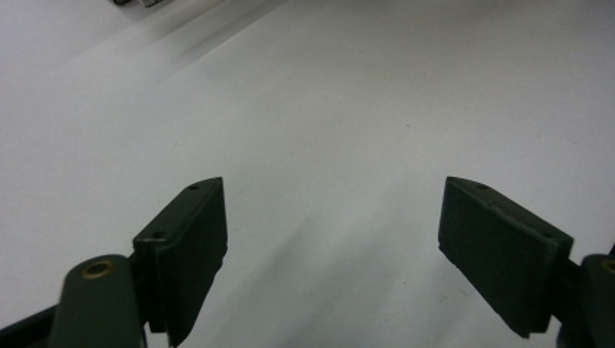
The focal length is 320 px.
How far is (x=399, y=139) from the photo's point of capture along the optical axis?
16.0 centimetres

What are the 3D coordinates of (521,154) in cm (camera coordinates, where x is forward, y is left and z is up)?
(15.2, -10.4, 1.0)

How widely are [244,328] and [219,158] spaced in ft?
0.267

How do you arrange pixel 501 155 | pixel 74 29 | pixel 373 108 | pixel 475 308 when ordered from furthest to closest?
pixel 74 29 → pixel 373 108 → pixel 501 155 → pixel 475 308

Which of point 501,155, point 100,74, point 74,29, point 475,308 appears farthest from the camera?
point 74,29

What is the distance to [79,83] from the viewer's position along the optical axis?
0.645ft

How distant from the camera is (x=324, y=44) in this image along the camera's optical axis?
0.660 feet

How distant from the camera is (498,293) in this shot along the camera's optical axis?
0.247 feet

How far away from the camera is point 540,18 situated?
0.661 ft

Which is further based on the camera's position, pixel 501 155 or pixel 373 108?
pixel 373 108

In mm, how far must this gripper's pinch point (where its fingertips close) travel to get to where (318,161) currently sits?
45

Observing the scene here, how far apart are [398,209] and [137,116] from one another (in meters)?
0.151

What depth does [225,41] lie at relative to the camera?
0.208 metres

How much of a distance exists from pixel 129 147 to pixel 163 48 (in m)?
0.080

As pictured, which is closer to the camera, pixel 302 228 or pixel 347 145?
pixel 302 228

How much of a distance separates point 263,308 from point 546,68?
199 millimetres

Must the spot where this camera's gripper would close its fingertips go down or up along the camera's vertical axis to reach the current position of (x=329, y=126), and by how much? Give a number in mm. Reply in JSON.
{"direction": "up", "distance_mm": 33}

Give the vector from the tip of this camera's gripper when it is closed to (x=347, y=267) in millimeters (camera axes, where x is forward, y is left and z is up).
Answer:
(16, -7, -31)

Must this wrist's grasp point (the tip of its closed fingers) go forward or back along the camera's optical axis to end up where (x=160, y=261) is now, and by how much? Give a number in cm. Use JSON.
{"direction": "back", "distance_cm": 5.1}

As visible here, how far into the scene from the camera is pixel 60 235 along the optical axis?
14.5 centimetres

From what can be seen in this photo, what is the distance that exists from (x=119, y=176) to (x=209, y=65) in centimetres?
8.6

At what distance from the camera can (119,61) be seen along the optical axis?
205 mm

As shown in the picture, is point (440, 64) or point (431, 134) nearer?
point (431, 134)

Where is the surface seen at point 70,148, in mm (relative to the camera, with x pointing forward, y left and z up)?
(171, 130, 14)

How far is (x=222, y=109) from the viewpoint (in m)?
0.178

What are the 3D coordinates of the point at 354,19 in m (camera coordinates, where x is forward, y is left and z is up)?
(0.212, -0.032, 0.104)

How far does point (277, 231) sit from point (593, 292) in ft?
0.346
